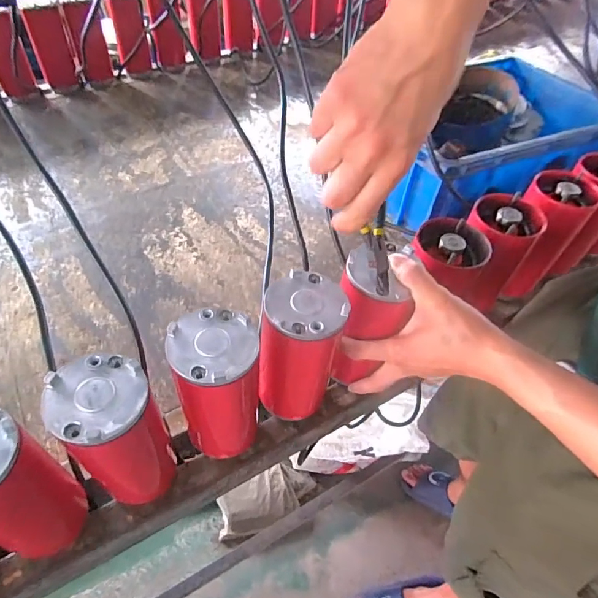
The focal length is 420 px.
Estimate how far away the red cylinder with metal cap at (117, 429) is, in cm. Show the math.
Edges: (82, 356), (142, 505)
Actual size ≈ 14.5 cm
Apparent size = √((142 − 82)² + (505 − 356)²) = 161 px
Distance from the camera = focal length × actual size ÷ apparent size = 420 × 14.5 ÷ 161 = 37.8 cm
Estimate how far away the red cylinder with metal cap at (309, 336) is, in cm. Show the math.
Edges: (316, 272), (273, 416)
Actual size ≈ 15.5 cm
Apparent size = √((316 − 273)² + (416 − 272)²) = 150 px
Distance from the camera = focal length × actual size ÷ apparent size = 420 × 15.5 ÷ 150 = 43.4 cm
